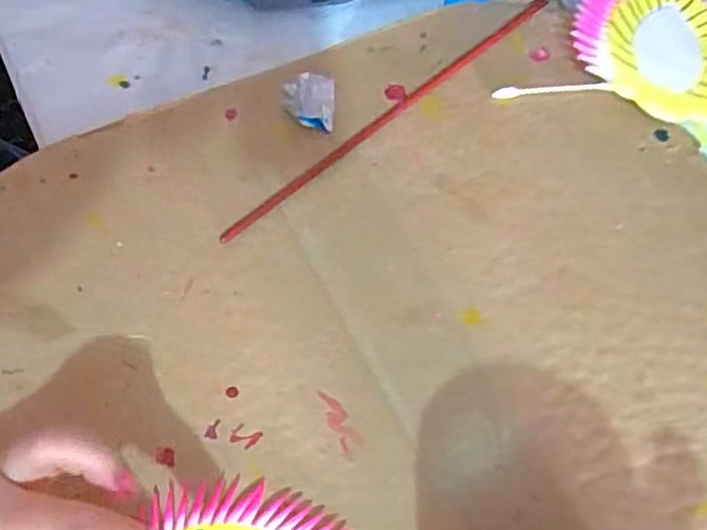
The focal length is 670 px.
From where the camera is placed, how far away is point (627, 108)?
0.38m

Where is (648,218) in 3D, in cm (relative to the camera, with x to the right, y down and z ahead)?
(13.9, -2.1, 34.6)

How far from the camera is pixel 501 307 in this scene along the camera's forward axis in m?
0.31

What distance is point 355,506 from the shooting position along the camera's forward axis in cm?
26.3

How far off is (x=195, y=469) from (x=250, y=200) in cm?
13.3

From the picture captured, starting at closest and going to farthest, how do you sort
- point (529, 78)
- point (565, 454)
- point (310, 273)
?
point (565, 454) → point (310, 273) → point (529, 78)

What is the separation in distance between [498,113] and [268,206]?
0.13m

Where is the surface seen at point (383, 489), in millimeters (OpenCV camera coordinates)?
(11, 91, 269)

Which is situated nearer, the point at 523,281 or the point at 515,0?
the point at 523,281

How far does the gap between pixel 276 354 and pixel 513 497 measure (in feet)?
0.37

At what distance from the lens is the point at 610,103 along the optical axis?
37.5cm

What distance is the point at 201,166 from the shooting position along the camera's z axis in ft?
1.09

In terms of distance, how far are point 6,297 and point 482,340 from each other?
0.22 meters

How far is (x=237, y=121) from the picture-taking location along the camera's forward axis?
353 millimetres

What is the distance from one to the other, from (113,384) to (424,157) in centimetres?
19.0

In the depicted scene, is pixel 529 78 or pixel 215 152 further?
pixel 529 78

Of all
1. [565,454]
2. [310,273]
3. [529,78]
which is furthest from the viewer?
[529,78]

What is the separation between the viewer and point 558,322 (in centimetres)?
31.3

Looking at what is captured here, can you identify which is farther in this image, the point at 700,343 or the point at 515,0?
the point at 515,0

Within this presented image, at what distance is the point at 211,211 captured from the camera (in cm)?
32.0

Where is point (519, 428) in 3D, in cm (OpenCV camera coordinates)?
(6.8, 6.9, 28.9)

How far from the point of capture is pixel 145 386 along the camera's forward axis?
0.28 meters

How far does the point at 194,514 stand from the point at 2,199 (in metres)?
0.18
